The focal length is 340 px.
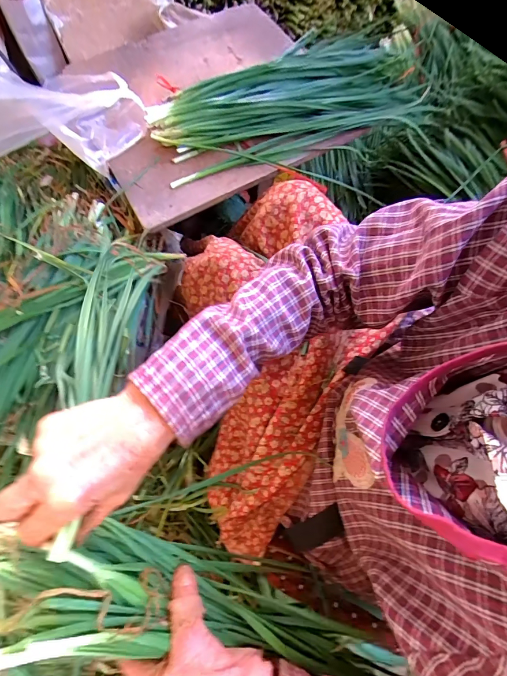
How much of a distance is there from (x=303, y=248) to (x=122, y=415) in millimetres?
213

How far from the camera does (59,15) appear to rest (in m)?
0.816

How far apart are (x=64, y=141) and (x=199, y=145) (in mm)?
217

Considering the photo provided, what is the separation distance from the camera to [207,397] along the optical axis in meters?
0.272

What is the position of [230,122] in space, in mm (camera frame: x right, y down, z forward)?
(-39, -362, 578)

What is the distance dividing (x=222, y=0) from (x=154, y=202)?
1777mm

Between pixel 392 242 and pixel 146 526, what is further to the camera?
pixel 146 526

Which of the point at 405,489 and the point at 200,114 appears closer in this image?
the point at 405,489

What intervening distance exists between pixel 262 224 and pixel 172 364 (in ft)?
1.095

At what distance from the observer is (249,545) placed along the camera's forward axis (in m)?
0.497

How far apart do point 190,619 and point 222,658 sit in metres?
0.037

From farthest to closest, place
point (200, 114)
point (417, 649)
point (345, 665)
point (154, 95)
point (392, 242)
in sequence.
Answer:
point (154, 95) > point (200, 114) > point (345, 665) > point (392, 242) > point (417, 649)

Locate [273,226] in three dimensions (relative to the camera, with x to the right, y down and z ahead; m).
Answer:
(0.030, -0.168, 0.521)

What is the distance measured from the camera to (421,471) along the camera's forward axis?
0.895 ft

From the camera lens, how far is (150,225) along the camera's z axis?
54.3 centimetres

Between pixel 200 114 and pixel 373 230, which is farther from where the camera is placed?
pixel 200 114

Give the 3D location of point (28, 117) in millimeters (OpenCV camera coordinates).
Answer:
(-354, -346, 540)

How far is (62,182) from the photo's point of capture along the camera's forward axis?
2.383ft

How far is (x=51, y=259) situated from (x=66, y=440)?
401 millimetres

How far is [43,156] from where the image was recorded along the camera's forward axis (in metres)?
0.741

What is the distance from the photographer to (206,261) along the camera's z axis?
0.508m

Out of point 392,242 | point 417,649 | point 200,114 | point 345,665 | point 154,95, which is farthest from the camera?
point 154,95

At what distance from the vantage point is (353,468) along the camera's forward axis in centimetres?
32.5
